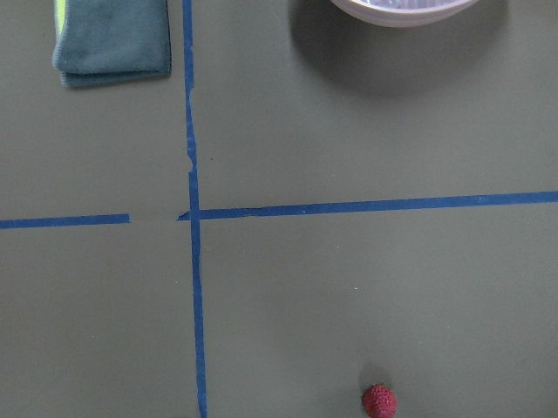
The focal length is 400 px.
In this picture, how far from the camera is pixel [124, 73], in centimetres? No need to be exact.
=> 42 centimetres
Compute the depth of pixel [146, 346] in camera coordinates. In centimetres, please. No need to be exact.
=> 42 centimetres
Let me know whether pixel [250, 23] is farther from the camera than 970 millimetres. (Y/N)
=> N
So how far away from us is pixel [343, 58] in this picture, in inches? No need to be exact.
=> 16 inches
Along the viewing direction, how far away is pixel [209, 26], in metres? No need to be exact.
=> 0.41 metres
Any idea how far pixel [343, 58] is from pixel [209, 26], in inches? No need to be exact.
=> 6 inches
